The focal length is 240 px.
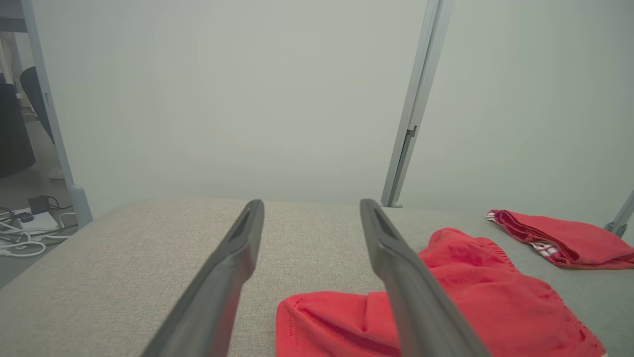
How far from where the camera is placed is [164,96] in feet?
2.06

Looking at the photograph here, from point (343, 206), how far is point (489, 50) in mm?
639

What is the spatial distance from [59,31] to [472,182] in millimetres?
1240

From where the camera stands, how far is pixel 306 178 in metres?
0.76

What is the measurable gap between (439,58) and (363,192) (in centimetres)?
44.0

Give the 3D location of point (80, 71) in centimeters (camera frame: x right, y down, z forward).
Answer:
(-59.1, -29.8, 57.6)

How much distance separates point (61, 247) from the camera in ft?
1.02

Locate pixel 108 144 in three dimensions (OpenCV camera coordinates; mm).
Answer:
(-581, -127, 659)

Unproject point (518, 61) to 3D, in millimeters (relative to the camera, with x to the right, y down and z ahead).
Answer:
(596, -381, 689)

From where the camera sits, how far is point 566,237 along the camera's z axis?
0.40m

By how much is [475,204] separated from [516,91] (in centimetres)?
38.5

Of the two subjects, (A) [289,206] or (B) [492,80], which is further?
(B) [492,80]

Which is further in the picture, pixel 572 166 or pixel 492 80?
pixel 572 166

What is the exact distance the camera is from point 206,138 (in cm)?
68.1

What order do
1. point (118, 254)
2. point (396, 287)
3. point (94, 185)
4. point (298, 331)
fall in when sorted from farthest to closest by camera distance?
point (94, 185)
point (118, 254)
point (298, 331)
point (396, 287)

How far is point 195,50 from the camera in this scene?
59.2cm

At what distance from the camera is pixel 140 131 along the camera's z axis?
0.65m

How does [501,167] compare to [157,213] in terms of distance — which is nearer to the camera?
[157,213]

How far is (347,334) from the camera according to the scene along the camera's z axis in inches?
7.44

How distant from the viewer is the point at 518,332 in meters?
0.18

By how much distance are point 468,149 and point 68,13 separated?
1.14 m

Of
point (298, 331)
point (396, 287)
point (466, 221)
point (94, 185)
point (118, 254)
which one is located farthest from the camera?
point (94, 185)

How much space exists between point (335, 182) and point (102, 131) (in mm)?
670
